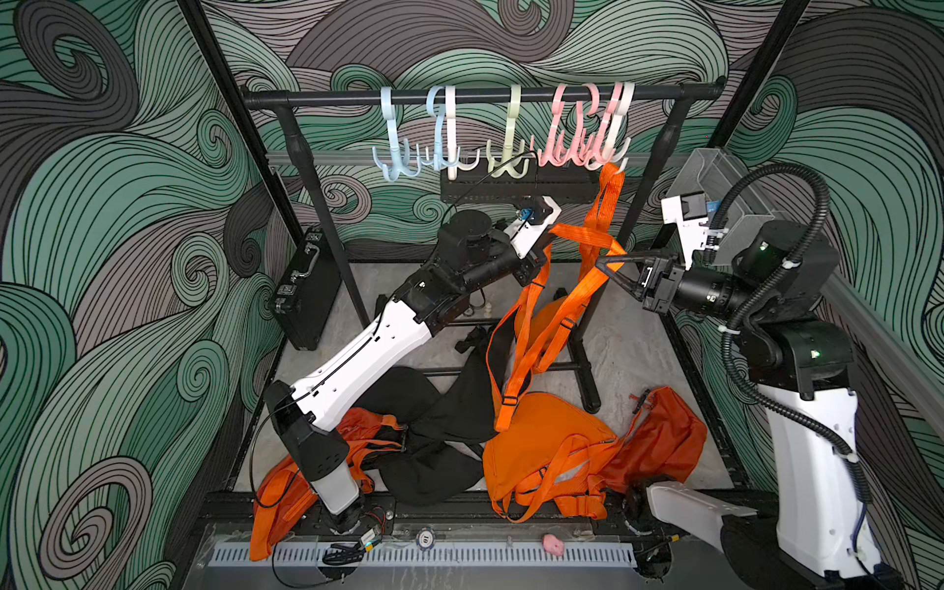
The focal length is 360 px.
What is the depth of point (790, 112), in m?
0.75
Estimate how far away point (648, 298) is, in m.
0.44
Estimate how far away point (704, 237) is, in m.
0.44
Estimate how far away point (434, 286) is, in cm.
49.0
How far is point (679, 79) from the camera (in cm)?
84.4
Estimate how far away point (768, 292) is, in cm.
36.9
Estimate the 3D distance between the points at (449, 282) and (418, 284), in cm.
4.6
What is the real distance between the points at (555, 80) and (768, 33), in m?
0.45
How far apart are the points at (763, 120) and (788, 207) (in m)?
0.22
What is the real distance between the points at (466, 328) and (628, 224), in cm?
53.9
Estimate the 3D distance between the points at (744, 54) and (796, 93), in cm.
15.0
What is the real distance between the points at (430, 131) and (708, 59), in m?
0.67
